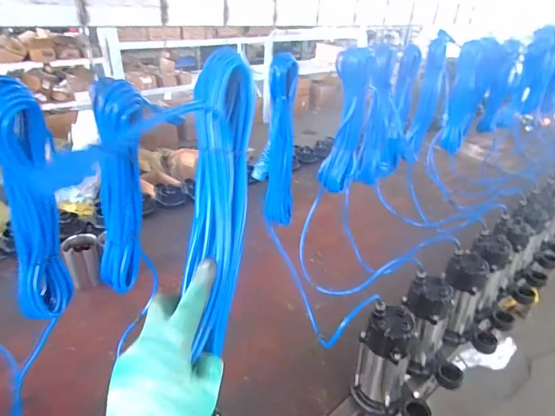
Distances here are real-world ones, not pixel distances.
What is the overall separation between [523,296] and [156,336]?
3.597ft

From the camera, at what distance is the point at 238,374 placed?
0.809 m

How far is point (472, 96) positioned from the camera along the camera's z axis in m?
1.240

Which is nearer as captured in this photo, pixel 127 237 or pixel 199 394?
pixel 199 394

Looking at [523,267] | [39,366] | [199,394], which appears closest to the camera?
[199,394]

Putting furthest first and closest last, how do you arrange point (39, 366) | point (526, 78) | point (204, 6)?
point (526, 78) → point (39, 366) → point (204, 6)

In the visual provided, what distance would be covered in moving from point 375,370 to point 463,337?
0.328 m

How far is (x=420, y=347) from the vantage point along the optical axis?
2.766ft

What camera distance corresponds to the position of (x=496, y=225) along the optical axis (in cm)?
103.3

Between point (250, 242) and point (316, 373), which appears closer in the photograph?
point (316, 373)

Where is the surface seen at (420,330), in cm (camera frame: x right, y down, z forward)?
(32.7, 28.1, 82.6)

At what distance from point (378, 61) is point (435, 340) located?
2.185 ft

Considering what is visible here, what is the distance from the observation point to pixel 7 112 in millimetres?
399

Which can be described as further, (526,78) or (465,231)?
(526,78)

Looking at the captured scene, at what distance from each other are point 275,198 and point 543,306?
185.5 cm

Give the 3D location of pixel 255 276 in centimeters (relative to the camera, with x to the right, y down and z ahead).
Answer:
(-6.8, 20.7, 108.9)

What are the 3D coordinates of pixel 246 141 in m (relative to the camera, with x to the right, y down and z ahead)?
(-0.032, -0.066, 0.364)

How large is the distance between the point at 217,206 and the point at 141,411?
18.6cm

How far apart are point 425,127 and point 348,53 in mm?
401

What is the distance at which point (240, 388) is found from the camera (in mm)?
791

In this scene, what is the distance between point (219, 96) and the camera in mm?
335

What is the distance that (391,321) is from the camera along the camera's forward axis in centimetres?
71.0

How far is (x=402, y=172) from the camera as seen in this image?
127.7 cm
